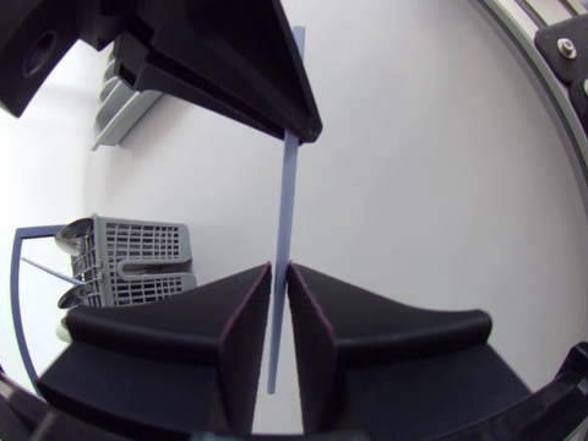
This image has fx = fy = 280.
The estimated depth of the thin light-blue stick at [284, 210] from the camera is 11 centimeters.
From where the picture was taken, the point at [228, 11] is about 7 centimeters away.
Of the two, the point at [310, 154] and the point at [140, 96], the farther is the point at [140, 96].
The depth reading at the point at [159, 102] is 39 centimeters.
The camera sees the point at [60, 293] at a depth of 51 centimeters.
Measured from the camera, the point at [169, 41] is 7 centimeters away.
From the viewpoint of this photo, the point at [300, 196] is 23 centimeters away.
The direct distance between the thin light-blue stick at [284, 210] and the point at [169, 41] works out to 8 centimeters.
